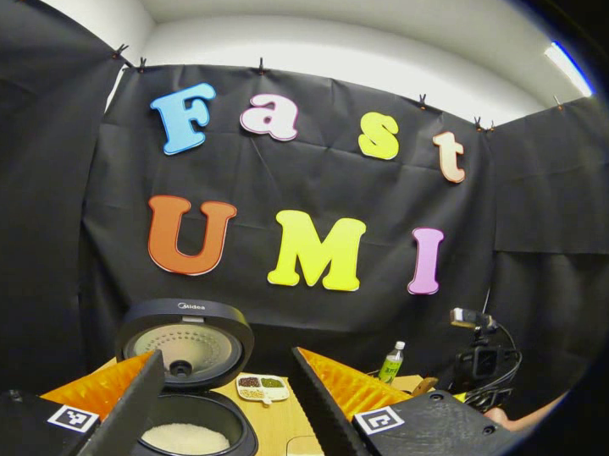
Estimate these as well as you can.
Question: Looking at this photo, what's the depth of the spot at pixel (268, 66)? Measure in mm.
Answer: 1019 mm

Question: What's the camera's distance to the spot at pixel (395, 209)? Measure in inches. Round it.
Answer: 41 in

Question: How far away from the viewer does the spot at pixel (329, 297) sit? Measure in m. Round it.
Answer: 0.95 m

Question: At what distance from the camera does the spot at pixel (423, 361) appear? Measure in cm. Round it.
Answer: 88 cm

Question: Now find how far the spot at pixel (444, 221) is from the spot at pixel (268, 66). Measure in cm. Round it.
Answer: 106 cm

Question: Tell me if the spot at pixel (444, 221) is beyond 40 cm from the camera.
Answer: yes

